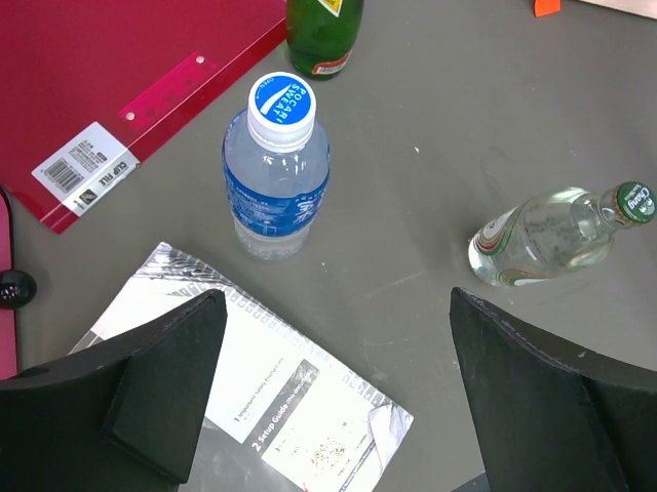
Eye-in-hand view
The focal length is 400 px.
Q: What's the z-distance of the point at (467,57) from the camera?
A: 44.9 centimetres
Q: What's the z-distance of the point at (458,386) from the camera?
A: 36.1 centimetres
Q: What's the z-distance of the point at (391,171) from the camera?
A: 40.2 centimetres
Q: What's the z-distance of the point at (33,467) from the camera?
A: 6.2 centimetres
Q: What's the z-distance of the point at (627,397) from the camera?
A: 5.4 centimetres
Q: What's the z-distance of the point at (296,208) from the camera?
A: 22.8 centimetres
